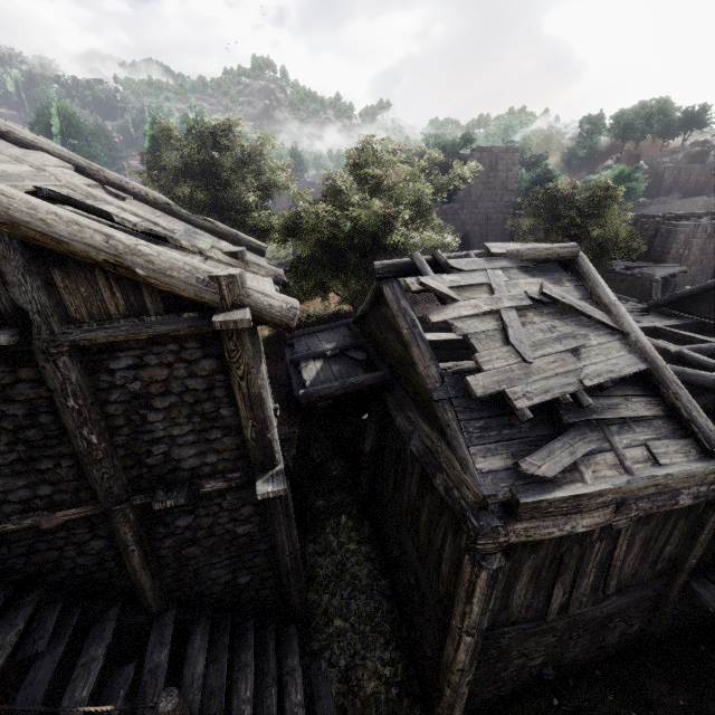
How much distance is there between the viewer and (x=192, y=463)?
604 cm

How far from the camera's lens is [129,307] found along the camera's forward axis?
4984 mm

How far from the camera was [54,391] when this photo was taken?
4965 millimetres

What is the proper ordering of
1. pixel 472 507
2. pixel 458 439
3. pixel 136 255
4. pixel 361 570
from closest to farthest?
pixel 136 255 < pixel 472 507 < pixel 458 439 < pixel 361 570

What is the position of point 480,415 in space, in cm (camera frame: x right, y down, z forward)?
(219, 102, 634)

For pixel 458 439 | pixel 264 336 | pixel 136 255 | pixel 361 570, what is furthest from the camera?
pixel 264 336

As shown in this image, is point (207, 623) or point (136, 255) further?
point (207, 623)

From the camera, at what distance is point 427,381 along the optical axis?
6.80 m

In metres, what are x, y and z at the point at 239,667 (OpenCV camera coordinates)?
(-2.28, 6.00, 6.91)

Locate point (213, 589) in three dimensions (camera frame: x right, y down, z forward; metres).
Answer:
(-2.93, 4.73, 7.29)

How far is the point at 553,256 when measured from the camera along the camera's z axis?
28.3 feet

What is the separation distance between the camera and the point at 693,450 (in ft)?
21.2

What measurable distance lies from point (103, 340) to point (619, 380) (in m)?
9.20

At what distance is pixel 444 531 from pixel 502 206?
91.4 feet

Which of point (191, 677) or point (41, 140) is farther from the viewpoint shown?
point (41, 140)

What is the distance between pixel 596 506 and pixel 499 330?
3342 mm

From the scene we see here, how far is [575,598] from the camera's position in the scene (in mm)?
6602

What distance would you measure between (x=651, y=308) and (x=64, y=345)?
20.5 metres

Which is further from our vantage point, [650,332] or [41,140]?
[650,332]

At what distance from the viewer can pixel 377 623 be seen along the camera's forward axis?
8539 mm

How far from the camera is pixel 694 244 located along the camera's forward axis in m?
27.9

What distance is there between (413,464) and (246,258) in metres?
5.62

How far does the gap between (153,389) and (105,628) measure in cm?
446
